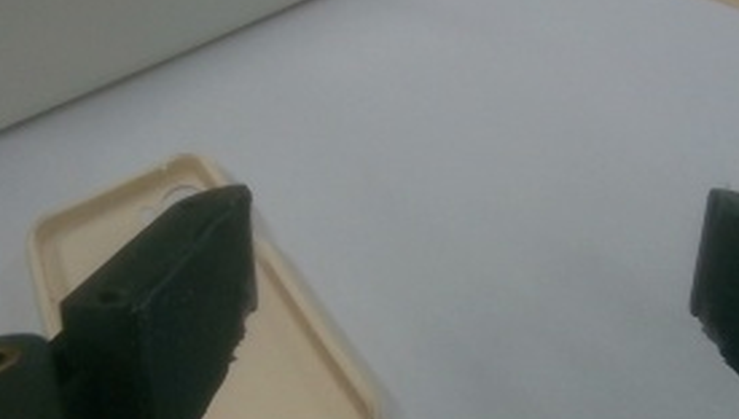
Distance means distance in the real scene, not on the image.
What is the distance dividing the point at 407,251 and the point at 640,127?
131 mm

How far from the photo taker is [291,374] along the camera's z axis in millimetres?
208

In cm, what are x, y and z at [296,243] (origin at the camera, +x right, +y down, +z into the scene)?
(-3.0, 1.4, 25.0)

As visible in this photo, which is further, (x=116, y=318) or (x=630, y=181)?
(x=630, y=181)

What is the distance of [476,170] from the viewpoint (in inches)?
10.40

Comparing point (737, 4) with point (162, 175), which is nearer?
point (162, 175)

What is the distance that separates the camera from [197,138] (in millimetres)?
303

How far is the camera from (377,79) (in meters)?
0.320

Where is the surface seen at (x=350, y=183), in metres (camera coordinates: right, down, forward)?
(-0.008, -0.012, 0.269)

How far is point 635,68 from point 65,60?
30.2 cm

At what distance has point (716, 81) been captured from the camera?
0.284 m

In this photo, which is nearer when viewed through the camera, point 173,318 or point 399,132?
point 173,318

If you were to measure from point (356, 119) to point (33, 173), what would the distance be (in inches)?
6.28

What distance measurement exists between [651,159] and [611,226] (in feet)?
0.153

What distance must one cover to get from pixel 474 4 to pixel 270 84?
0.141 meters

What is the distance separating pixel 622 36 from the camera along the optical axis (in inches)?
12.62

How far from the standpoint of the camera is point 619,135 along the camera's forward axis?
267 mm

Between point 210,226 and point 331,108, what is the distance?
9.06 inches

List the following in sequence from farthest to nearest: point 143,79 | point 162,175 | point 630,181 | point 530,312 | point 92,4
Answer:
point 143,79
point 92,4
point 162,175
point 630,181
point 530,312

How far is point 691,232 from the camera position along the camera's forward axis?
0.226 m

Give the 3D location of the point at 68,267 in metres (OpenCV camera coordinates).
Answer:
(-0.124, 0.024, 0.256)

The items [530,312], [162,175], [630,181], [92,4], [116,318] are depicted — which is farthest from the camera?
[92,4]

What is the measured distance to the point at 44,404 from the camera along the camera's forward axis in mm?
58
